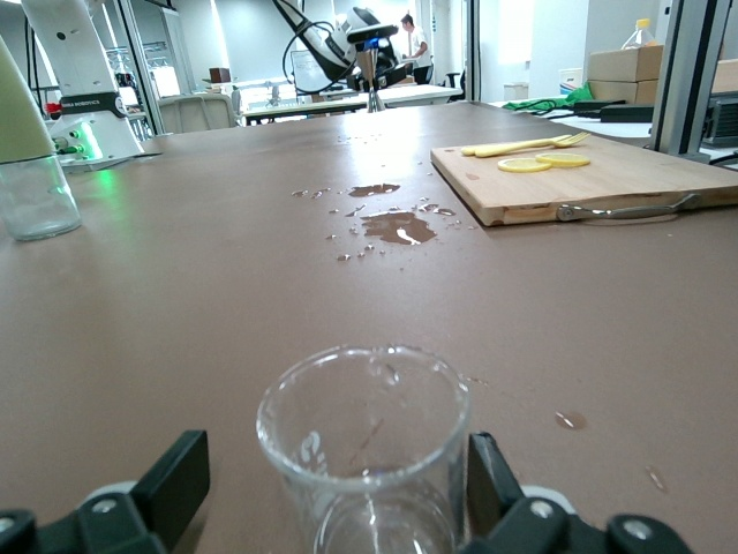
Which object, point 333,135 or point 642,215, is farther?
point 333,135

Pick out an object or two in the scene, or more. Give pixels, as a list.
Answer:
- glass cup (363, 450)

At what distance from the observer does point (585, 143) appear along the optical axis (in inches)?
23.62

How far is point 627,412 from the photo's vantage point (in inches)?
6.70

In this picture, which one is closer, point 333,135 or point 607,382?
point 607,382

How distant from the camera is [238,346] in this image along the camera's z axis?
24.3 cm

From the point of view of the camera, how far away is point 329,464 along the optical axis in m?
0.165

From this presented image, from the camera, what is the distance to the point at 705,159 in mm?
504

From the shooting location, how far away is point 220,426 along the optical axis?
185mm

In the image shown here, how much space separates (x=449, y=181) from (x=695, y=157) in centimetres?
28.1

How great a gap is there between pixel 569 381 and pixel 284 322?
155 millimetres

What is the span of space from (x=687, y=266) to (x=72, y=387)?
35.9cm

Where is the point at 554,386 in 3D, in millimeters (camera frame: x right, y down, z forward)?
(77, 45, 188)

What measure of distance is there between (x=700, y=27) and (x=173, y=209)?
63.3 centimetres

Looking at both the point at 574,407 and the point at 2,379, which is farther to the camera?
the point at 2,379

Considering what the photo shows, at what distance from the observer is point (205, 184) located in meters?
0.693

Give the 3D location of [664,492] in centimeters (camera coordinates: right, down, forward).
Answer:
(9.2, 6.7, 13.8)

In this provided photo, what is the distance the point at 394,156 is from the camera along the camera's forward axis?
74.7cm
